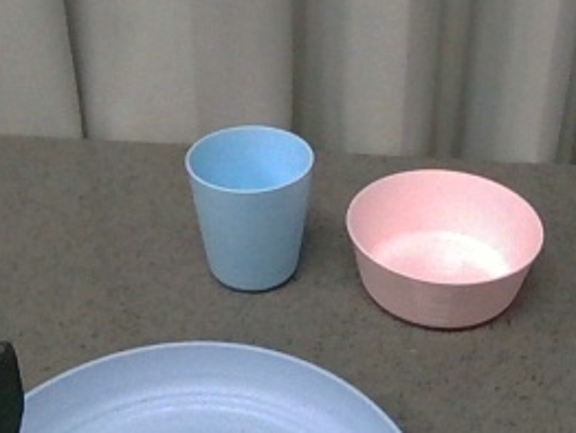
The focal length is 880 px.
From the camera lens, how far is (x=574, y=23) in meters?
0.638

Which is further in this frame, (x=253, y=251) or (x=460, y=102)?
(x=460, y=102)

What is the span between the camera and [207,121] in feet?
2.290

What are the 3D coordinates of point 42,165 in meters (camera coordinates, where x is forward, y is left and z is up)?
(0.685, 0.192, 0.040)

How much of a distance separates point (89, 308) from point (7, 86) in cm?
24.5

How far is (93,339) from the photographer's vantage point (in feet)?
1.700

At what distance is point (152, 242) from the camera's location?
59.8 centimetres

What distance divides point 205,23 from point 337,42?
0.103 meters

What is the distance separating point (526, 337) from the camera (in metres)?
0.518

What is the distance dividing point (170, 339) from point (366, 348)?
114mm

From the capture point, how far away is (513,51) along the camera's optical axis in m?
0.663

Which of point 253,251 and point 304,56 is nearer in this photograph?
point 253,251

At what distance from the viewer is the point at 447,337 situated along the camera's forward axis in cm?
51.8

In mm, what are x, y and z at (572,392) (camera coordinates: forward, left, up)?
(480, -155, -95)

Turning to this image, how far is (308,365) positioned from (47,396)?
5.18 inches

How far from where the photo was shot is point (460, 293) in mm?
496

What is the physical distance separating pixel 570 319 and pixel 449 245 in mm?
97

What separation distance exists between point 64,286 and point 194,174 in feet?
0.394

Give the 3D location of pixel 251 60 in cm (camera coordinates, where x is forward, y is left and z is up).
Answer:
(66.8, 2.8, 12.0)

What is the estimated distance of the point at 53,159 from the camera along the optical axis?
69.2 cm
